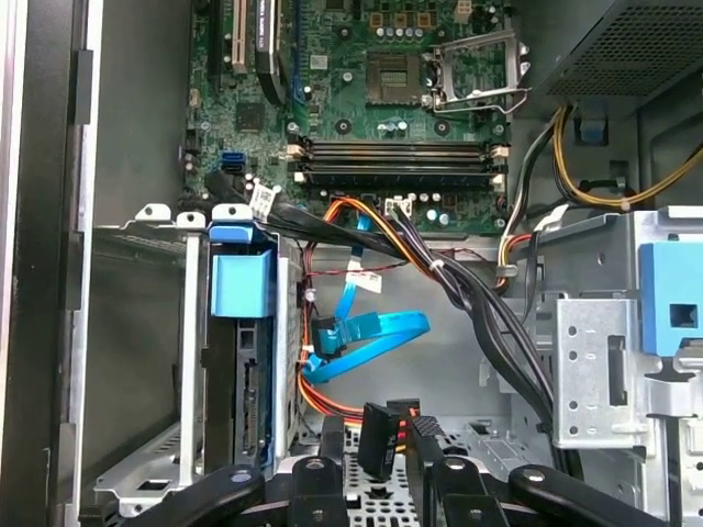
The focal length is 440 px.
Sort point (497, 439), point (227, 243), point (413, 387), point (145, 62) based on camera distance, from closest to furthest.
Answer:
point (227, 243) < point (145, 62) < point (497, 439) < point (413, 387)

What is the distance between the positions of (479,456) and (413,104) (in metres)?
0.25

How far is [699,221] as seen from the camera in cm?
17.6

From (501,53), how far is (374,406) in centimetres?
29.2

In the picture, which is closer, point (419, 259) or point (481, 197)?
point (419, 259)

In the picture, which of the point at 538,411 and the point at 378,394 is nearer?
the point at 538,411

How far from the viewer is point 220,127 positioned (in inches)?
13.03

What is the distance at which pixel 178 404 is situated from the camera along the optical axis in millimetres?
325

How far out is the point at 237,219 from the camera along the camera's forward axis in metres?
0.18

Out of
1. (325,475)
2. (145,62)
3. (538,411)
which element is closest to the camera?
(325,475)

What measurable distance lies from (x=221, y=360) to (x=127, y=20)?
0.630ft

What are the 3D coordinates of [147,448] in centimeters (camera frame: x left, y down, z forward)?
(10.7, 9.6, 23.0)

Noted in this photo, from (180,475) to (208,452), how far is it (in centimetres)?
1.4

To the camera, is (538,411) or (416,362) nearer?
(538,411)

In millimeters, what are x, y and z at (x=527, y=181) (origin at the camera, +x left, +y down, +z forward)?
(-134, -65, 325)

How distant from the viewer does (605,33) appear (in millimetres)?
232

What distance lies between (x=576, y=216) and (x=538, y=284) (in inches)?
3.99

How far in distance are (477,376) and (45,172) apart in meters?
0.30

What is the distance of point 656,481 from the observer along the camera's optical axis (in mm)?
176

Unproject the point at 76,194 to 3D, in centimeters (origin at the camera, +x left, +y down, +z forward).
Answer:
(11.0, -3.0, 17.5)

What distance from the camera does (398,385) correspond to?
0.34 meters

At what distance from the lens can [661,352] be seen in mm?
168

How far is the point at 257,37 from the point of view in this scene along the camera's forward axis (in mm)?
265
